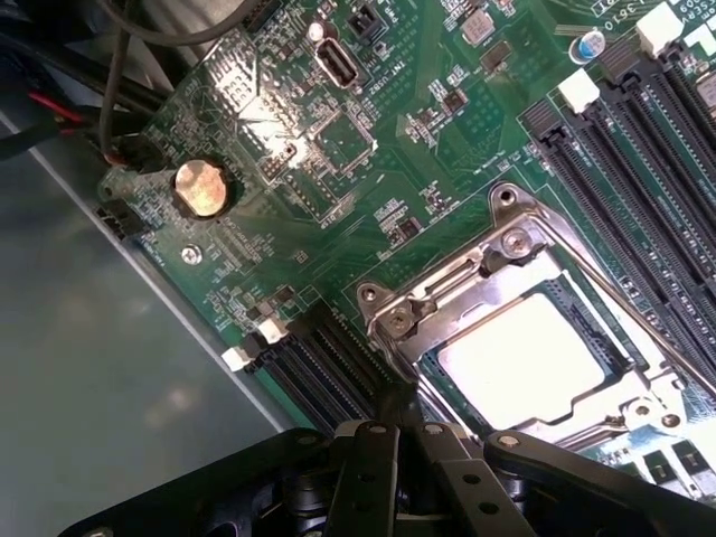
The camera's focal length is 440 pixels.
Is the coin battery at (201, 188) nearer to the camera than pixel (497, 505), or the other way round?
a) pixel (497, 505)
b) the coin battery at (201, 188)
a
What's the distance from my viewpoint to the silvery cpu cover at (492, 275)?
a) 4 inches
b) 5 inches
b
In this picture, how far from the camera is pixel (431, 103)?
a) 3 inches
b) 1 inch
c) 5 inches
d) 2 inches
c
